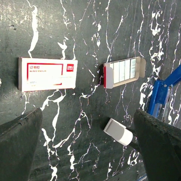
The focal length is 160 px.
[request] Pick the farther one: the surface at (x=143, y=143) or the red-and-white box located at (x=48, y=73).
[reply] The red-and-white box located at (x=48, y=73) is further away.
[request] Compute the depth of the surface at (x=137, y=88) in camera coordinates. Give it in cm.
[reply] Estimated at 32.4 centimeters.
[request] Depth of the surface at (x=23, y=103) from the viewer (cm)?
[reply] That's 19.9 centimeters.
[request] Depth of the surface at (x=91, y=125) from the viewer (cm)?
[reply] Close to 27.8 centimeters.
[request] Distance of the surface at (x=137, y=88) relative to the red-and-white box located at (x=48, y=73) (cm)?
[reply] Around 19.6 centimeters.
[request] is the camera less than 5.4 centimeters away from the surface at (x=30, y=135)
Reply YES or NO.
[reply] NO
